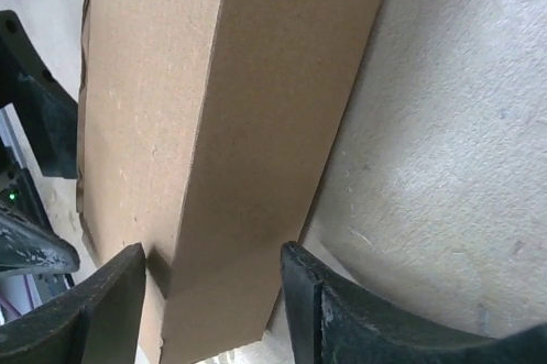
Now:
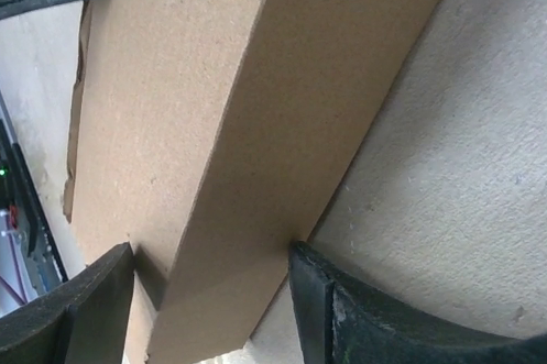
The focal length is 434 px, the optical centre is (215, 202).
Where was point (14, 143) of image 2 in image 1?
[24, 168]
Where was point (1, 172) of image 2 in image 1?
[11, 196]
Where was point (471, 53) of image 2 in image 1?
[448, 1]
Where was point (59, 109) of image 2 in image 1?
hidden
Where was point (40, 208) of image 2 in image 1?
[49, 228]
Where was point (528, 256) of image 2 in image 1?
[521, 187]
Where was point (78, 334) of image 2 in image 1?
on the gripper
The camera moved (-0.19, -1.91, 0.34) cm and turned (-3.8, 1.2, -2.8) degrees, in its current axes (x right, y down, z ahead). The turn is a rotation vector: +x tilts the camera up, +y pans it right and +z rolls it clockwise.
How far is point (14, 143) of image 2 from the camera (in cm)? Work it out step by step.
Same point in image 1: (24, 168)
Lens distortion: small
Corrected for the turn = (24, 168) rotated by (3.8, -1.2, 2.8) degrees = (14, 129)
Disparity in y = 129 - 143 = -14 px
Pixels from centre = 129 - 202 = -73 px
Depth = (focal length * move down - pixels from centre * move ahead) / disparity = (434 * (-1.91) - (-73) * 0.34) / (-14) = (-828.94 - (-24.82)) / (-14) = -804.12 / (-14) = 57.4 cm
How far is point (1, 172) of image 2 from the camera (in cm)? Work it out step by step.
Same point in image 1: (11, 196)
Lens distortion: small
Corrected for the turn = (11, 196) rotated by (3.8, -1.2, 2.8) degrees = (0, 157)
Disparity in y = 157 - 172 = -15 px
Pixels from centre = 157 - 202 = -45 px
Depth = (focal length * move down - pixels from centre * move ahead) / disparity = (434 * (-1.91) - (-45) * 0.34) / (-15) = (-828.94 - (-15.3)) / (-15) = -813.64 / (-15) = 54.2 cm
